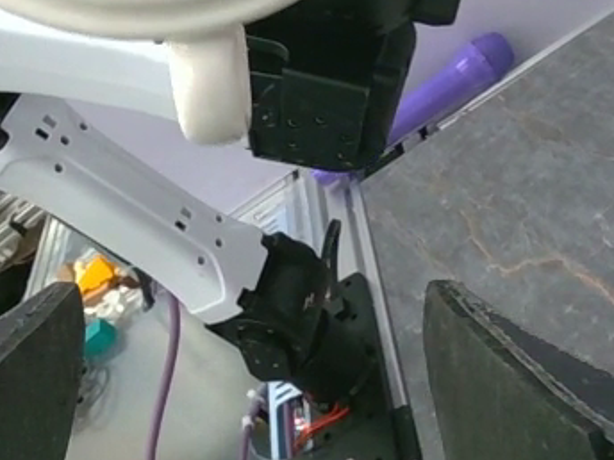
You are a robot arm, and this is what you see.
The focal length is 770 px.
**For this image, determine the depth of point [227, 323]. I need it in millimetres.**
533 millimetres

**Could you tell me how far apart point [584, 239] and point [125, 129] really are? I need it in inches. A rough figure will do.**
19 inches

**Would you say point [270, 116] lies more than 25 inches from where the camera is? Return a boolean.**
false

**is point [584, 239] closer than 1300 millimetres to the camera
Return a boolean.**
true

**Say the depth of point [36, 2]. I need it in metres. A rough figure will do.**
0.12 metres

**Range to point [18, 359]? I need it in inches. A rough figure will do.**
4 inches

